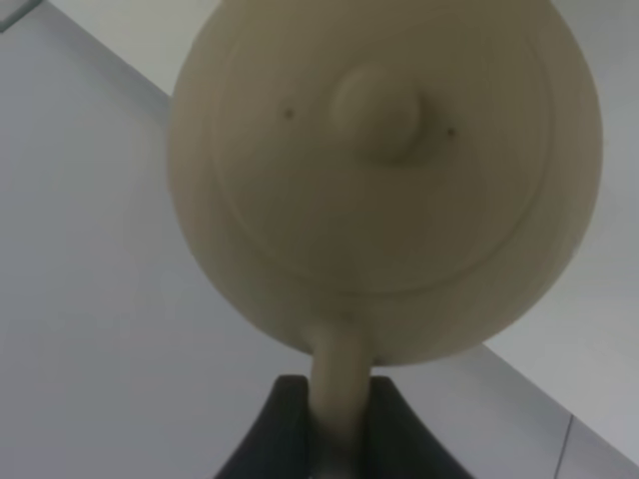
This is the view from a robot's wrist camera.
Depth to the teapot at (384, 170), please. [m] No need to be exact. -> 0.11 meters
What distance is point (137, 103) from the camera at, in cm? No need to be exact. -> 31 centimeters
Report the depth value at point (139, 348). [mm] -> 295 millimeters
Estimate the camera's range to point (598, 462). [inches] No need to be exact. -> 15 inches
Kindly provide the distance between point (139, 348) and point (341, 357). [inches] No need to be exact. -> 8 inches
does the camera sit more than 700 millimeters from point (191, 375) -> no
